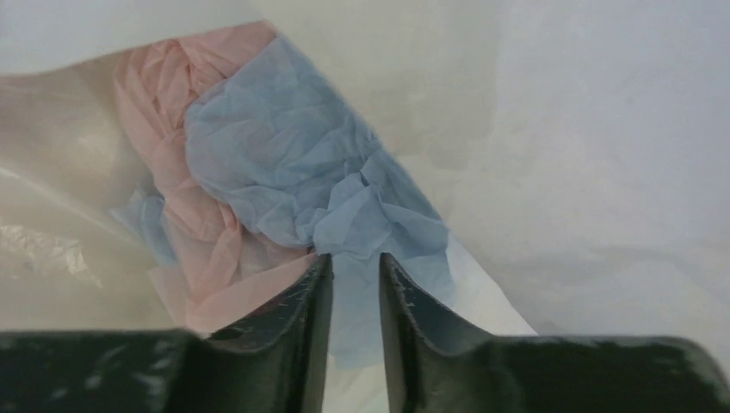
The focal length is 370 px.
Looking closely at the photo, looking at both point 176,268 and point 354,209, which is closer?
point 176,268

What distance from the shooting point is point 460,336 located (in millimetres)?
71

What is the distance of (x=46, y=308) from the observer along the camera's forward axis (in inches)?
6.63

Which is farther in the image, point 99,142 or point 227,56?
point 227,56

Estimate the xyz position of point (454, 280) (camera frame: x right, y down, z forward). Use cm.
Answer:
(5.4, 4.3, 22.3)

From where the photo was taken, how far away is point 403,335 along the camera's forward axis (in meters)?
0.08

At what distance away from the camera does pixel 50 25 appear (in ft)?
0.49

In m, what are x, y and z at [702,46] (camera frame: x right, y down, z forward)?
(0.231, -0.112, 0.253)

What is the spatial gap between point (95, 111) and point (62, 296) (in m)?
0.09

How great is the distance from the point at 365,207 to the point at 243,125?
7.9 centimetres

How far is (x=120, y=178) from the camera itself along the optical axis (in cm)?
17.9

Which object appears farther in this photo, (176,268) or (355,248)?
(355,248)

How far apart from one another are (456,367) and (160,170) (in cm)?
17.2

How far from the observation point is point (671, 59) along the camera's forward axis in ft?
0.87

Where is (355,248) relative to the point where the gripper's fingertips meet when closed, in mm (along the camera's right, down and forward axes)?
(-1, 0, 49)

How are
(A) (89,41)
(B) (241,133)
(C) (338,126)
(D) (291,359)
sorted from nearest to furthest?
(D) (291,359)
(A) (89,41)
(B) (241,133)
(C) (338,126)

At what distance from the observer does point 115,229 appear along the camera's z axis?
18.5cm

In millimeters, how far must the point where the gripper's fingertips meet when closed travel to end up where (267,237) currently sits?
62

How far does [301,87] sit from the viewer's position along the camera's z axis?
0.22 m

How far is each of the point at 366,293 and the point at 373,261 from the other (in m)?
0.02

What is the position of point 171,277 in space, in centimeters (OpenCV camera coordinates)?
(-8.9, 3.1, 17.0)

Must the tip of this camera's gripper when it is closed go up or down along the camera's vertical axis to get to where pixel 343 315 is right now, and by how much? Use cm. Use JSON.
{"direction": "down", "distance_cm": 3.5}

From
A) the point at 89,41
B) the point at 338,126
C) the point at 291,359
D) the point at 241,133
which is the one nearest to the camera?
the point at 291,359

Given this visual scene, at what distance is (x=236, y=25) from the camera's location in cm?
20.5

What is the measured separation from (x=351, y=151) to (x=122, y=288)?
142 mm

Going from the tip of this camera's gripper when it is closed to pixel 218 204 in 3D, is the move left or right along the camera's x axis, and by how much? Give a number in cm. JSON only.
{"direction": "left", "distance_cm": 6.8}

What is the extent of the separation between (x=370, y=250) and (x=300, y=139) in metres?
0.07
